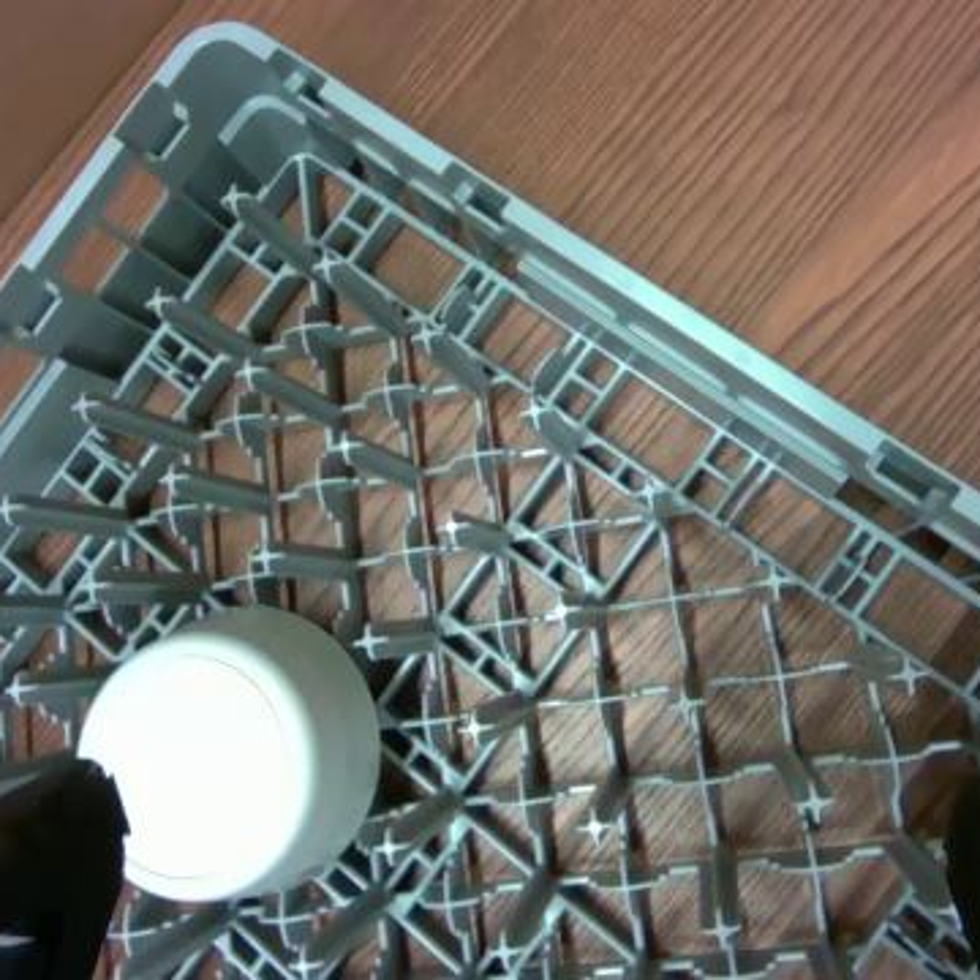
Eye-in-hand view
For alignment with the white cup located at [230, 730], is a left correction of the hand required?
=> Yes.
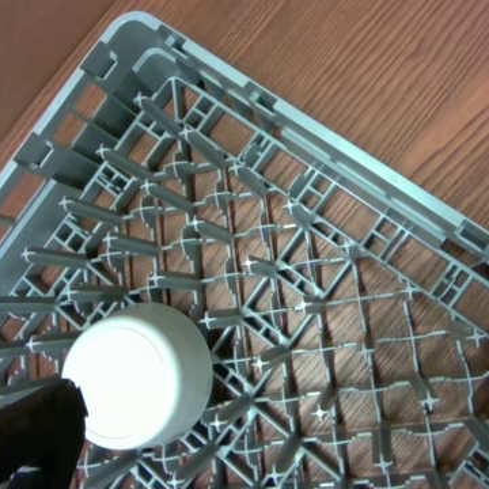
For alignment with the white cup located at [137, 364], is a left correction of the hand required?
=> Yes.
